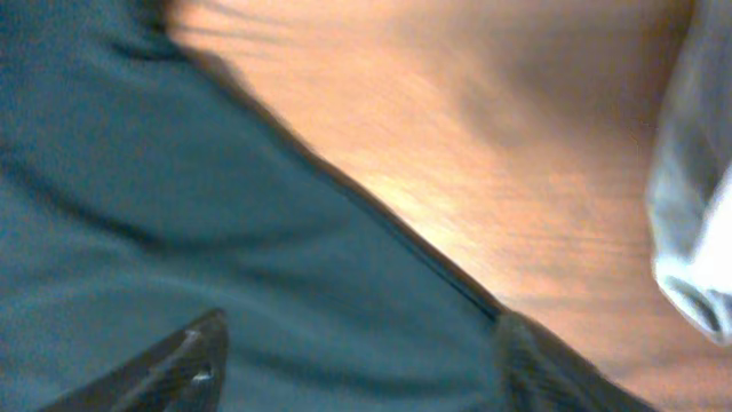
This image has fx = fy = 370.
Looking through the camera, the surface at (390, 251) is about 228mm away.
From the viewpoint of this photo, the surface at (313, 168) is 243mm away.
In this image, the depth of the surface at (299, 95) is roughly 246mm.
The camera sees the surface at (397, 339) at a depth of 227mm.
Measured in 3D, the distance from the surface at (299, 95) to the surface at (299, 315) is 146mm.
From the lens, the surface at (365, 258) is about 233mm away.
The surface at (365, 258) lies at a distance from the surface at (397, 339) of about 53mm.
